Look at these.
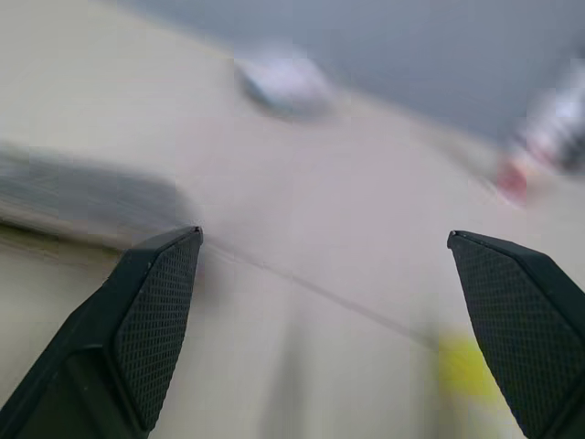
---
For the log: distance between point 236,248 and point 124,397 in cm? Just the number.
19.9

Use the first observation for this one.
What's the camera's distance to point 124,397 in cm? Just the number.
6.0

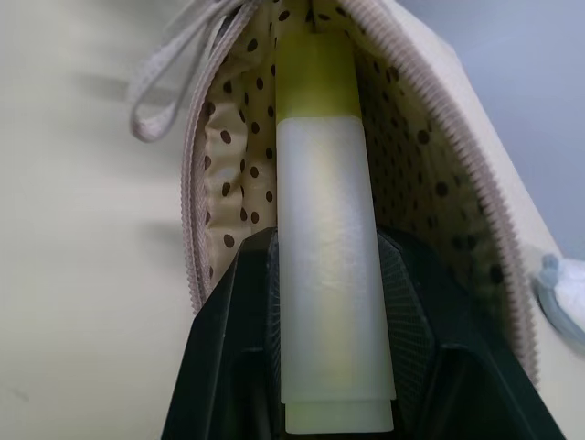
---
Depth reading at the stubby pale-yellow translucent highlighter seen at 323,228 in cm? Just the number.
8.2

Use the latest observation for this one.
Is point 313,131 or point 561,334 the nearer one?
point 313,131

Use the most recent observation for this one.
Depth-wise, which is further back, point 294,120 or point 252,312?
point 294,120

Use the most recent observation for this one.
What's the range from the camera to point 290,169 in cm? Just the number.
8.9

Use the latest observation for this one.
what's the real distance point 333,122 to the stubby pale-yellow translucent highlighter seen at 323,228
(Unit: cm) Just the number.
2.7

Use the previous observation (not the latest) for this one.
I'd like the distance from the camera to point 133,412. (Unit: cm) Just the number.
6.3

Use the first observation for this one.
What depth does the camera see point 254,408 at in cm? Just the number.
17.0

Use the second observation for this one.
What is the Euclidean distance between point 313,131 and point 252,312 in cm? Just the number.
4.8

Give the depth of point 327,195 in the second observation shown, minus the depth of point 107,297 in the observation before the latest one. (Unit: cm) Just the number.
2.2

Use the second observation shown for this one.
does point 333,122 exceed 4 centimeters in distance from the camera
yes

